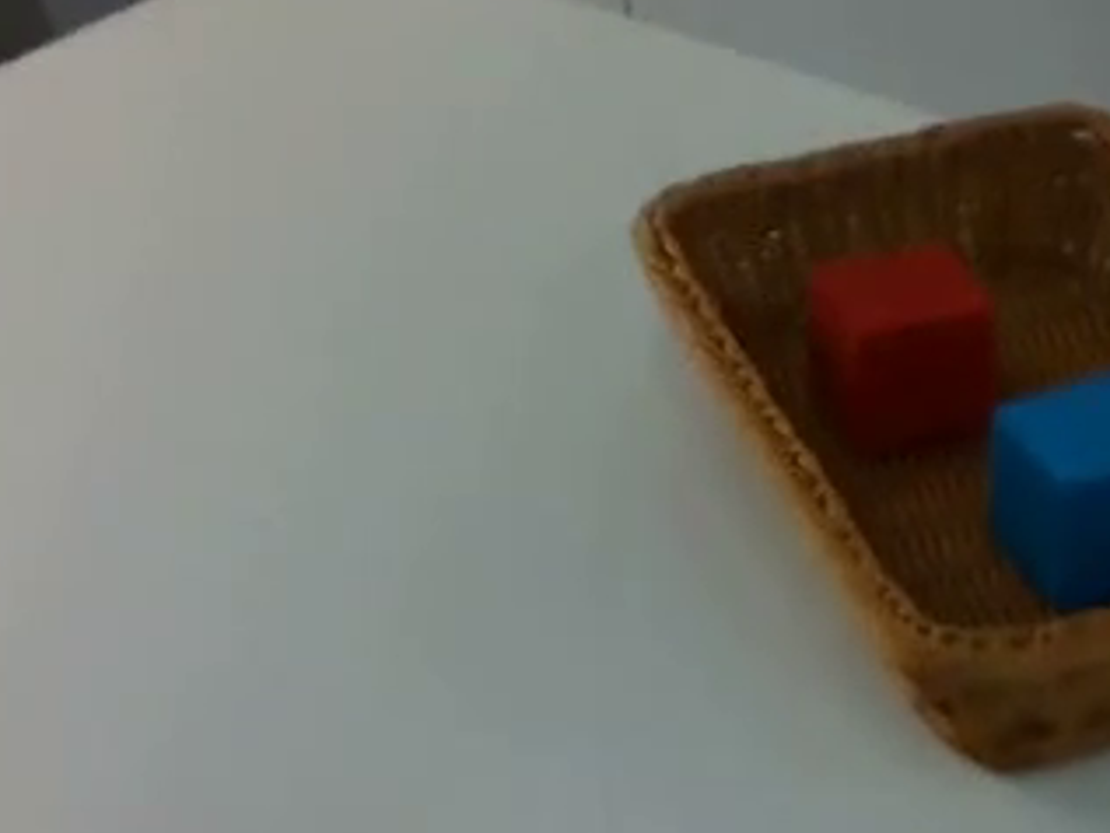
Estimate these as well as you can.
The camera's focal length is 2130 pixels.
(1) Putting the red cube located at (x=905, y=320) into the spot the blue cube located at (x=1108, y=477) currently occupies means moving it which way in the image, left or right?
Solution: Right.
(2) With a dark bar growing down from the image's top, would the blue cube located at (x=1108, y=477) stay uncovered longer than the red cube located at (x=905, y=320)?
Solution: Yes.
